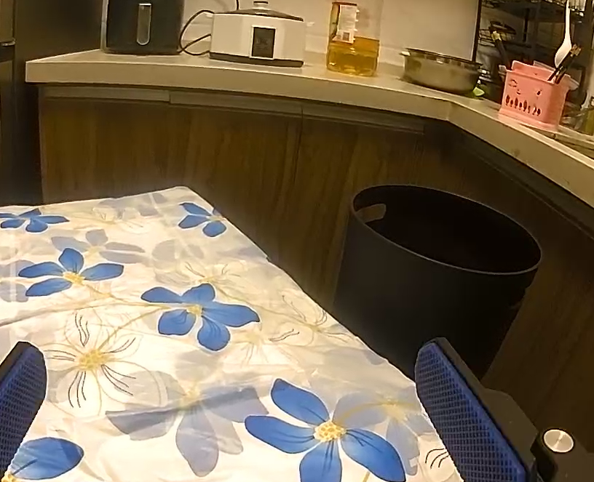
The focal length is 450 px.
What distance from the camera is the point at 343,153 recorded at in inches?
39.47

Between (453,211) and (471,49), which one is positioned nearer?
(453,211)

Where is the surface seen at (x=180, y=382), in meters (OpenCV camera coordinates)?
(-0.079, 0.099, 0.296)

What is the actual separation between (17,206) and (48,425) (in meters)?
0.399

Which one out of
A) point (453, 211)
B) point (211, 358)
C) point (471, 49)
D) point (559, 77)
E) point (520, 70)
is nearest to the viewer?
point (211, 358)

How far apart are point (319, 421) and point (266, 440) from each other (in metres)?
0.041

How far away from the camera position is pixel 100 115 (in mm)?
901

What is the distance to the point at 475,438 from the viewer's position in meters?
0.083

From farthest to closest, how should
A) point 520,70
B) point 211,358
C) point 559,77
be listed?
point 520,70 → point 559,77 → point 211,358

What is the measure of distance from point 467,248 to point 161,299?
392 millimetres

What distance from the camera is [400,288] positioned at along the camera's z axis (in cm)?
40.5

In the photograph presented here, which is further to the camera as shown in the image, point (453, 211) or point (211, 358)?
point (453, 211)

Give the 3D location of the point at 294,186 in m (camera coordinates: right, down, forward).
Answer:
(-0.005, -0.124, 1.027)

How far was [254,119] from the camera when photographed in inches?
37.35

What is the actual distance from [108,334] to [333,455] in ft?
0.613

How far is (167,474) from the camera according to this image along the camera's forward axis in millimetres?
230

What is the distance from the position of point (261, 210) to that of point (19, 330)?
2.536 ft

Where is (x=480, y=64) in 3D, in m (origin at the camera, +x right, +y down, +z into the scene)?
(0.579, -0.528, 1.230)

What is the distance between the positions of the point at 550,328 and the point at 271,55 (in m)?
0.906

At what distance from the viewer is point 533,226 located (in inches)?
26.76

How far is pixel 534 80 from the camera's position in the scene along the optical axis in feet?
2.873

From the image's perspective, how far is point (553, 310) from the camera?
1.978 feet

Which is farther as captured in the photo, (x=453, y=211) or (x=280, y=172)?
(x=280, y=172)
